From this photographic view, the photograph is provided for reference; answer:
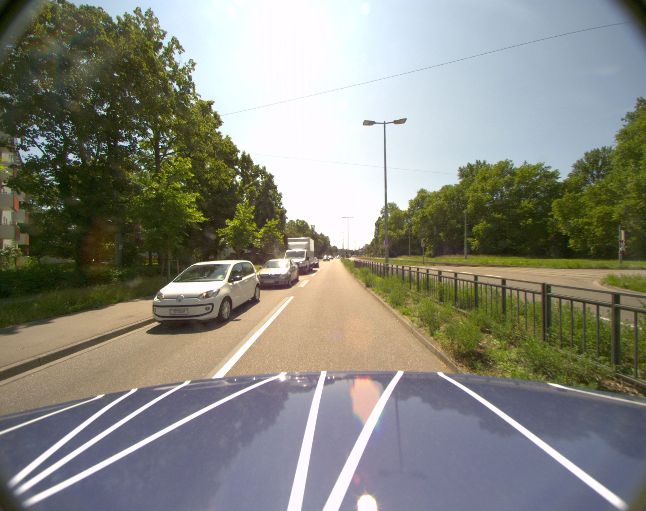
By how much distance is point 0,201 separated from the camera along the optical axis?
1902 centimetres

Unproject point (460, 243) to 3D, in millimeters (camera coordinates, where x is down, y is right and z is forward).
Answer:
(-4267, 41552, 68997)

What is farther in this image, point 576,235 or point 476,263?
point 576,235

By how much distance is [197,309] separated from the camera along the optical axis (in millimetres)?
4876

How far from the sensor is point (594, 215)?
1264 inches

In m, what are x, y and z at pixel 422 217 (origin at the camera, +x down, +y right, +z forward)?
(-11.79, 28.43, 65.89)

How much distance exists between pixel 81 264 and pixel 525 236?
2573 inches

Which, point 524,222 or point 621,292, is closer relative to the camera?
point 621,292

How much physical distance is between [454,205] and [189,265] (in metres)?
73.3

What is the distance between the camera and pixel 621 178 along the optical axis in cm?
3273

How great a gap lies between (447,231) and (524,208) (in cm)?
1572

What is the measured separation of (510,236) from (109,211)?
2650 inches

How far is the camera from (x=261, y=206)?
3623cm

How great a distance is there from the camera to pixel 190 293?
5288mm

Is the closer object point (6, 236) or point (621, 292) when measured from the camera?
point (621, 292)

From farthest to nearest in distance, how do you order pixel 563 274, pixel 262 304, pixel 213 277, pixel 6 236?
pixel 6 236, pixel 563 274, pixel 262 304, pixel 213 277

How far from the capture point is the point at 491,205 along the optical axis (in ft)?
193

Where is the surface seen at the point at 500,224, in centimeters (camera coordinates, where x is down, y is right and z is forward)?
(-863, 4565, 5885)

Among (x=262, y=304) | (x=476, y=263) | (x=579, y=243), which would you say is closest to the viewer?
(x=262, y=304)

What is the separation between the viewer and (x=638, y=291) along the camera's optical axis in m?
8.60

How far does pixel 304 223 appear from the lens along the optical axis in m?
71.9

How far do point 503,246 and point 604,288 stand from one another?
159 ft

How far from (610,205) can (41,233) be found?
313 feet
